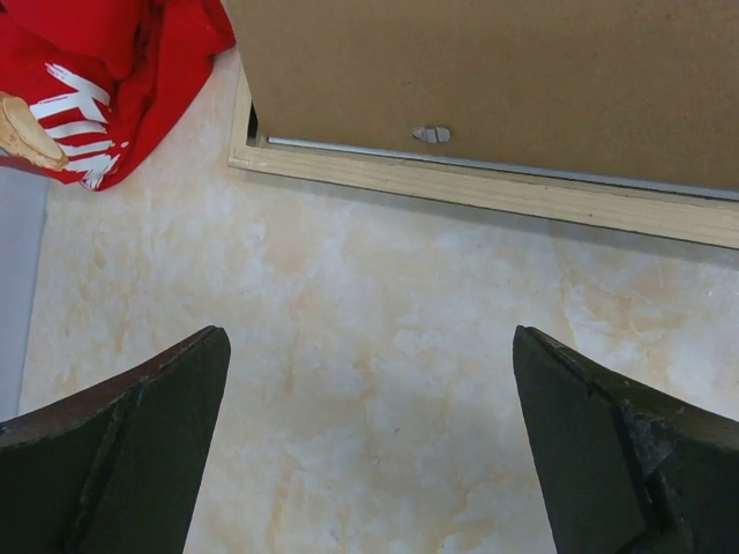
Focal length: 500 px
[request] What depth would a depth sensor at the camera report for the surface at x=650, y=270?
a: 0.09 m
b: 0.23 m
c: 0.14 m
d: 0.37 m
[reply] b
[request] What depth would a depth sensor at the camera report for the surface at x=649, y=473?
a: 0.17 m
b: 0.08 m
[reply] b
[request] What depth would a depth sensor at the camera report for the surface at x=448, y=426?
a: 0.28 m
b: 0.40 m
[reply] a
[request] What depth would a depth sensor at the camera report for the surface at x=397, y=121?
a: 0.27 m
b: 0.55 m
[reply] a
[request] What depth would a depth sensor at the camera report for the surface at x=199, y=231?
a: 0.37 m
b: 0.22 m
[reply] a
[request] What depth would a depth sensor at the camera report for the surface at x=493, y=249?
a: 0.46 m
b: 0.27 m
[reply] b
[request] Is the separation between the surface at x=114, y=277 and the camera under 1 m?
a: No
b: Yes
[reply] b
